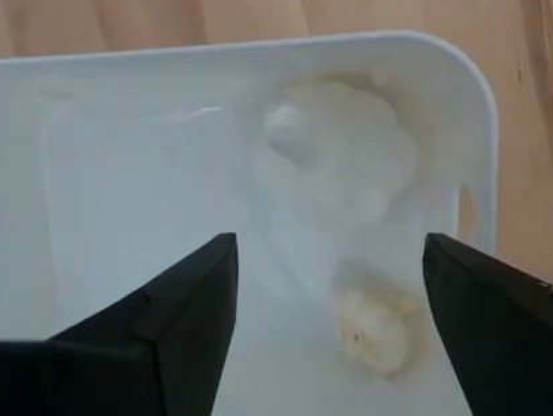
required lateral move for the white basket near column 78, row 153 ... Left.
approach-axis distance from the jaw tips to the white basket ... 10 cm.
